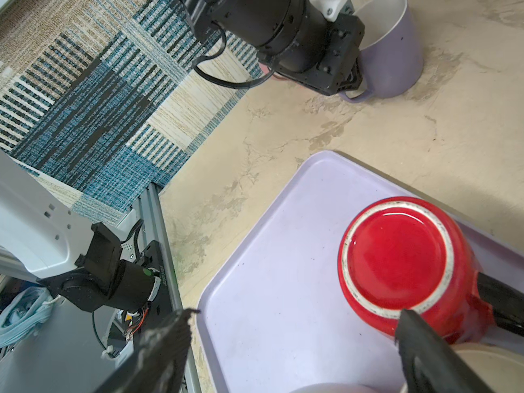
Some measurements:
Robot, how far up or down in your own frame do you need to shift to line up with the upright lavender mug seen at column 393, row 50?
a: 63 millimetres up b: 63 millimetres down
a
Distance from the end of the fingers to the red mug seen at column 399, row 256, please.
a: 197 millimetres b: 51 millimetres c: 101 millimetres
c
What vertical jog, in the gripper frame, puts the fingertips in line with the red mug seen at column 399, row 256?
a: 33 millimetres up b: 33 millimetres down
b
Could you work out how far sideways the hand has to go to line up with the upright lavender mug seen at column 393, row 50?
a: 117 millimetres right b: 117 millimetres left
a
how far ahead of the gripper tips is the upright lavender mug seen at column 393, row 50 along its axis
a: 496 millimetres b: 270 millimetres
b
